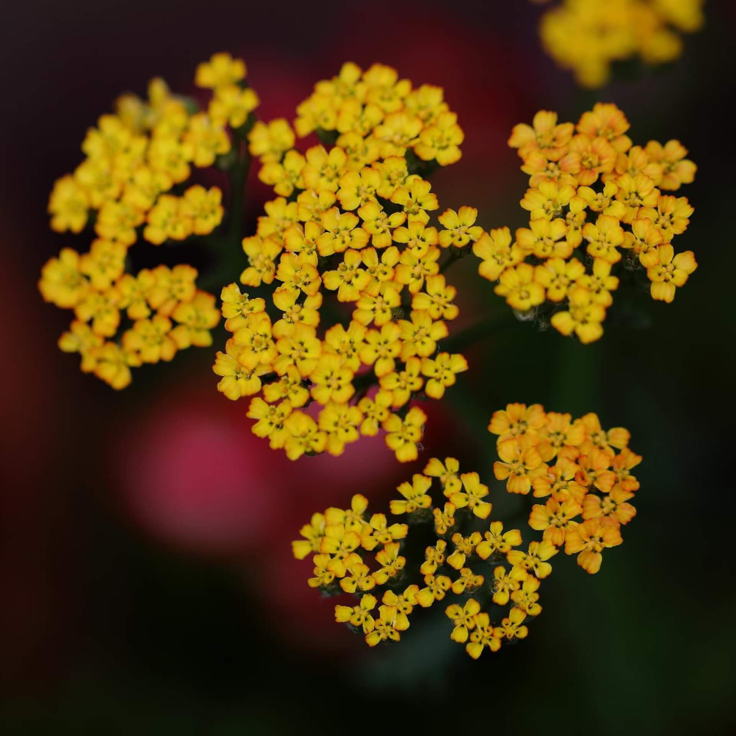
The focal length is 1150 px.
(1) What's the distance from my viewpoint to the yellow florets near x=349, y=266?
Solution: about 0.12 meters
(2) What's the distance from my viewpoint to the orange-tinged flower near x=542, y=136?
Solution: about 0.13 meters
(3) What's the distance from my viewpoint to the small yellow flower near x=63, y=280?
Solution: about 0.13 meters
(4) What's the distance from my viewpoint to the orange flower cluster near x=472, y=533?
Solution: about 0.13 meters
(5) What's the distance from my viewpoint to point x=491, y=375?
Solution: about 0.18 meters
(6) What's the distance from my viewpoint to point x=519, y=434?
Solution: about 0.12 meters
